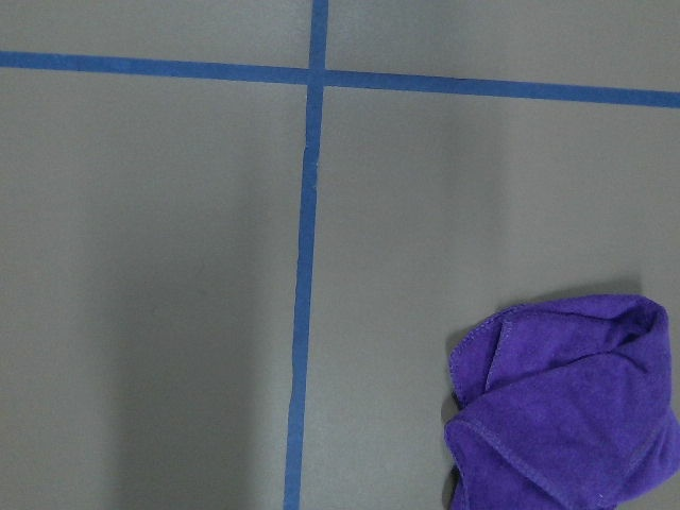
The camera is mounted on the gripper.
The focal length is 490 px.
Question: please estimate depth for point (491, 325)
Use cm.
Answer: around 30.3 cm

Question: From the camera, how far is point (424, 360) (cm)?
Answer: around 30.9 cm

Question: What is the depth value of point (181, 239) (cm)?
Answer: around 30.4 cm

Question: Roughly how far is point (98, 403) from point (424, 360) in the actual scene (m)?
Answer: around 0.205 m

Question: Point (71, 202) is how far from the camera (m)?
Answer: around 0.303 m

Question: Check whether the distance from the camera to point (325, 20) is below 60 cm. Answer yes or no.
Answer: yes

